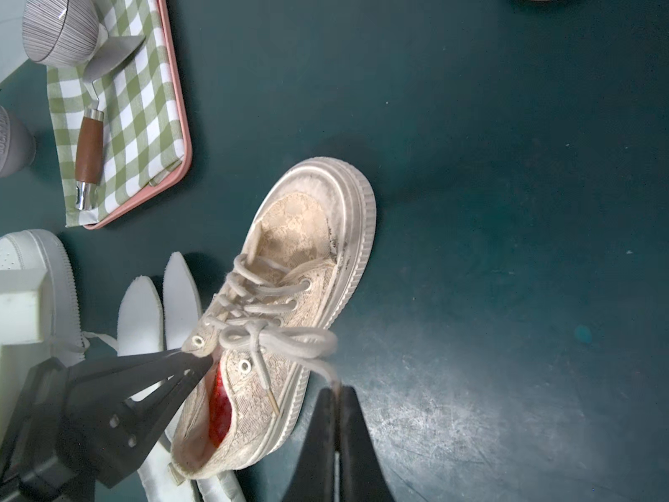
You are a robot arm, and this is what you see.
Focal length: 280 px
Tell me how far into the scene the spot at (548, 83) sits, measured from the camera.
Answer:
19.3 cm
Tell me how far into the scene the spot at (529, 170) sits, measured from the camera.
Answer:
19.6 cm
Tell me how far into the scene the spot at (404, 436) sits, measured from the camera.
Answer:
21.9 cm
Tell me how far into the scene the spot at (338, 406) sits, measured from the camera.
Answer:
8.9 cm
Tell me how far into the scene the spot at (547, 316) sits, measured from the camera.
Answer:
18.9 cm
